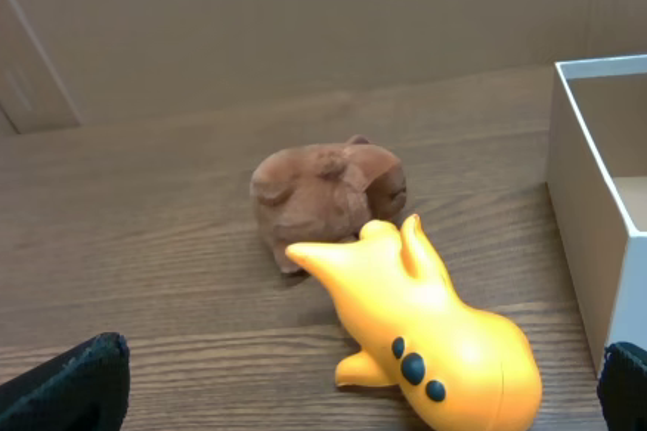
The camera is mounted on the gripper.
L/R offset from the gripper to the large orange toy at (448, 350): 1.3 in to the right
range to the brown plush toy at (330, 186) from gripper tips: 9.3 in
the large orange toy at (448, 350) offset from the fingertips along pointing direction: 3.2 in
